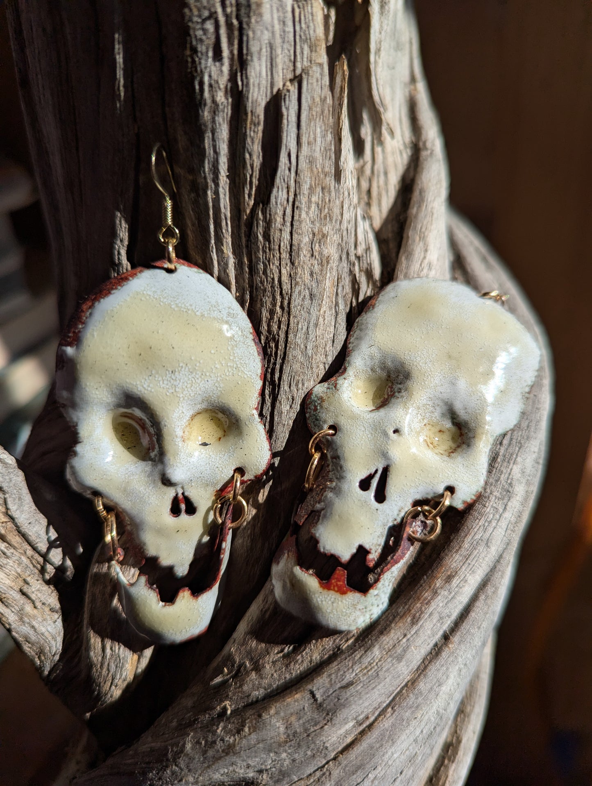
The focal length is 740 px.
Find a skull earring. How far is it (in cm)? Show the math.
Pixel: (163, 432)
Edge pixels: (155, 149), (174, 640)
Size in the image = √((174 - 155)² + (640 - 149)²) = 491 px
Actual size ≈ 8.4 cm
Depth = focal length × actual size / size in the image = 740 × 8.4 / 491 = 12.7 cm
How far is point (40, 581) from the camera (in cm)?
13.6
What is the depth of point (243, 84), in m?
0.119
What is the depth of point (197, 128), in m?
0.121
